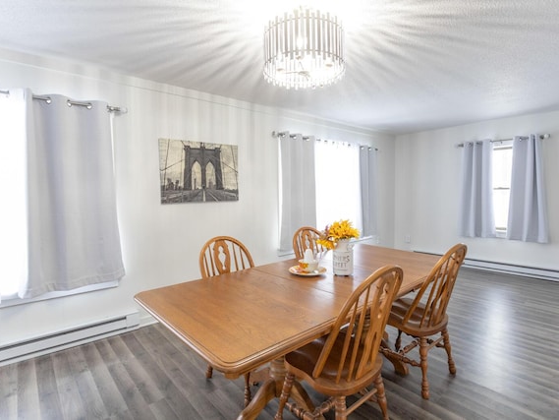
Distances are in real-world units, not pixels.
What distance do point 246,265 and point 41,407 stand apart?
214 cm

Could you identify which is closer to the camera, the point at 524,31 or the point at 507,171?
the point at 524,31

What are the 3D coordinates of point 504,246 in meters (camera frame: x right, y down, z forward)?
(3.38, 0.55, 4.52)

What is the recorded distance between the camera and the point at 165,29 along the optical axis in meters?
2.02

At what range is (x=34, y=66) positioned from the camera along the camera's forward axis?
2473 mm

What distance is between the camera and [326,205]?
459cm

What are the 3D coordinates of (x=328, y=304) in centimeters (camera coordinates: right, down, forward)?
(25, 48, 155)

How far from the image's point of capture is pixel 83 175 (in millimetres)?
2633

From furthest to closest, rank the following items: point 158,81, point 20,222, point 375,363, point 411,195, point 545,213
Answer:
point 411,195, point 545,213, point 158,81, point 20,222, point 375,363

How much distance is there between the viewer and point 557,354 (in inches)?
90.2

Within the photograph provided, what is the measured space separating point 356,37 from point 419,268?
166 cm

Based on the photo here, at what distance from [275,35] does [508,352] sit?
2.82 metres

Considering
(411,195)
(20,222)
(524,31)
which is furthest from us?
(411,195)

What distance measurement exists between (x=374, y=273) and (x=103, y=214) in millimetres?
2372

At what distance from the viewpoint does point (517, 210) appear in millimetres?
4265

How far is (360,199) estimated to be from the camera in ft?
16.3

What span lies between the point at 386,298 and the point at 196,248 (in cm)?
240

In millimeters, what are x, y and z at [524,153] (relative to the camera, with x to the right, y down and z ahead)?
(3409, -779, 4185)

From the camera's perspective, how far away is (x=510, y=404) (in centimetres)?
178

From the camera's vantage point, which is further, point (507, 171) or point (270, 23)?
point (507, 171)

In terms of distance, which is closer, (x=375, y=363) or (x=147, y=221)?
(x=375, y=363)

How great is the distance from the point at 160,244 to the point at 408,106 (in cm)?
328

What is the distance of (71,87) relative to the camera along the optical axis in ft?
8.62
